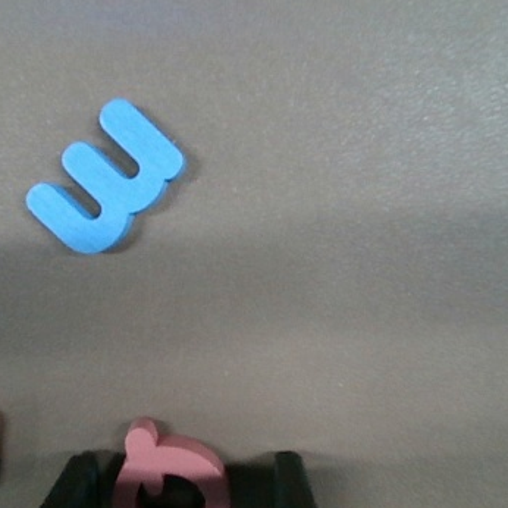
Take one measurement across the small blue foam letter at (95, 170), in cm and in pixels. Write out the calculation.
True span ≈ 2.3 cm
Opposite edges: (69, 147), (138, 210)
Apparent span = √((138 - 69)² + (210 - 147)²) = 93 px
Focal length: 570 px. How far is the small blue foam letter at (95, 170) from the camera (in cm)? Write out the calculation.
Depth = focal length × true span / apparent span = 570 × 2.3 / 93 = 14.1 cm
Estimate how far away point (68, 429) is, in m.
0.156
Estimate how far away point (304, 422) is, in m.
0.154
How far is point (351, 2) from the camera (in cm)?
14.0
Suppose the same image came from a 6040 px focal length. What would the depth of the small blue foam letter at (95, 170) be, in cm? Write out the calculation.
Depth = focal length × true span / apparent span = 6040 × 2.3 / 93 = 149.4 cm
